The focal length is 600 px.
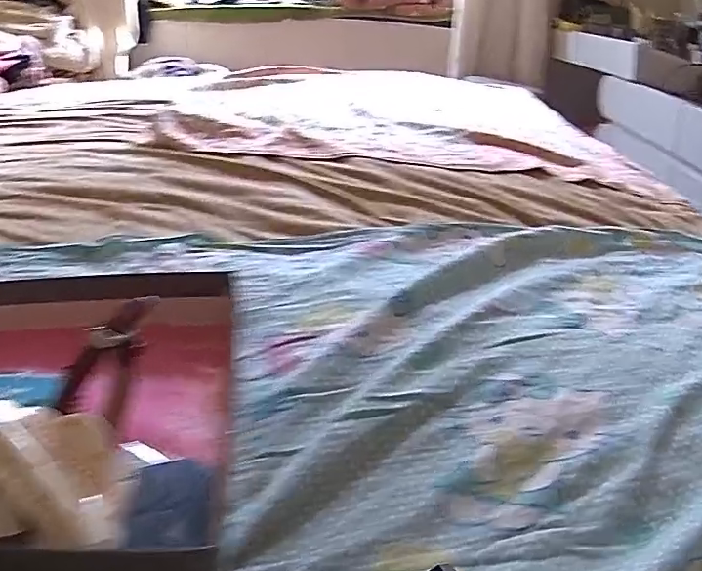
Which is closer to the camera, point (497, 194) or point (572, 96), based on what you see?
point (497, 194)

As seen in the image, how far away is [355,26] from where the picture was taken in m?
2.682

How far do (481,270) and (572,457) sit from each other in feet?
0.652

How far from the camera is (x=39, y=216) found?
0.585 metres

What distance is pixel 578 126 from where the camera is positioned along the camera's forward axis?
7.824 feet

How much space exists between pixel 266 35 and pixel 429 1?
2.600ft

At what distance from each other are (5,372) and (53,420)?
0.465ft

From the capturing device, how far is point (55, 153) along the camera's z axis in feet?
2.783

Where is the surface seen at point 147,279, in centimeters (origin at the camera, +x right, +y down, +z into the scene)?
(-12.9, -0.6, 37.0)

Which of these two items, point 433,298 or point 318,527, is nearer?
point 318,527

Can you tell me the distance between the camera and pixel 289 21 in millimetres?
2666

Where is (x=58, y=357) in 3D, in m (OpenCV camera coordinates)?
(-0.177, 0.041, 0.332)

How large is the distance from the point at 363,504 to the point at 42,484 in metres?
0.137

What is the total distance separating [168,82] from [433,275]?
1.293m

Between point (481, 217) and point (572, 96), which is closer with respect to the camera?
point (481, 217)

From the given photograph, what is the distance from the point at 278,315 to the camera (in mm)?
394

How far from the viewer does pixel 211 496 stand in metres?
0.200

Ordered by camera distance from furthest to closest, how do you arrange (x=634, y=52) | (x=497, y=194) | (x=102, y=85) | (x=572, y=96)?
(x=572, y=96) → (x=634, y=52) → (x=102, y=85) → (x=497, y=194)

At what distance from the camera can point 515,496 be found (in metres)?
0.258

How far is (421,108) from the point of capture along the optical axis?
1180 millimetres

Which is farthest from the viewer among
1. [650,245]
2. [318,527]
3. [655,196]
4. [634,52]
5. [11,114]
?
[634,52]

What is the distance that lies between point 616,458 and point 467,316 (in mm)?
136

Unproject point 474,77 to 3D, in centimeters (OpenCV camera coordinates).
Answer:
(61.3, -95.9, 263.2)
